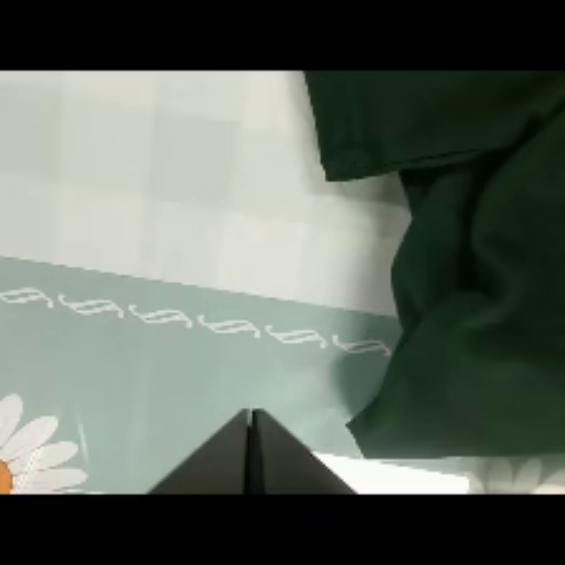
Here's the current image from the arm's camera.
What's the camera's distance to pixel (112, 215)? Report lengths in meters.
0.294

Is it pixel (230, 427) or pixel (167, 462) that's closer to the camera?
pixel (230, 427)

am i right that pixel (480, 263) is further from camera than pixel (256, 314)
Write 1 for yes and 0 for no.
0

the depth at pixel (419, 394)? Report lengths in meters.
0.288

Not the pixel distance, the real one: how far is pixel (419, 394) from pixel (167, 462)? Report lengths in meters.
0.159

